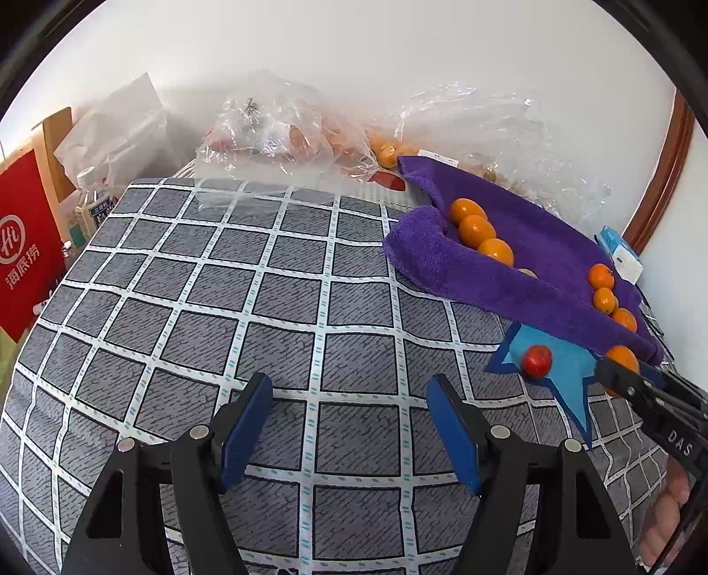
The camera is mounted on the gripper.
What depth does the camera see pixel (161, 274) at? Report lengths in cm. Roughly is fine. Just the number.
14

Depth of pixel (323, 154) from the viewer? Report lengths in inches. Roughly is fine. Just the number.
9

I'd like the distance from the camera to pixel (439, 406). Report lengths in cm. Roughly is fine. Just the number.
10

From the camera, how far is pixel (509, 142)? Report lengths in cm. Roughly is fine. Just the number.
33

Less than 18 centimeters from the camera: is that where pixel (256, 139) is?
no

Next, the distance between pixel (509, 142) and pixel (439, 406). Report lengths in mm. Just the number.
446

